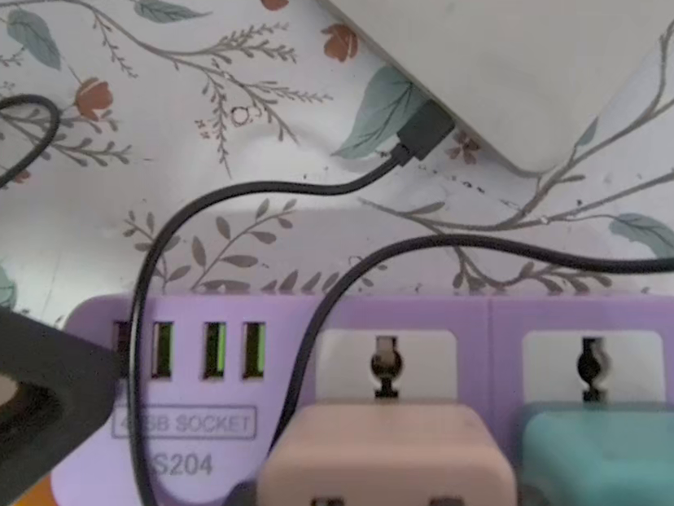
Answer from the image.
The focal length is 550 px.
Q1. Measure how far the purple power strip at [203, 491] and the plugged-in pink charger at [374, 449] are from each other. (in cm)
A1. ~6.1 centimeters.

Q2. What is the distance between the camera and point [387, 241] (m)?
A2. ~0.165 meters.

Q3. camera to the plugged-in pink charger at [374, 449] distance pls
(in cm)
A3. ~9.2 centimeters.

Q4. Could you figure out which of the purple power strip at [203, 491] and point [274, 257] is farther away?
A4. Point [274, 257].

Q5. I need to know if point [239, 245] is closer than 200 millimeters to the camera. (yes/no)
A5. Yes.

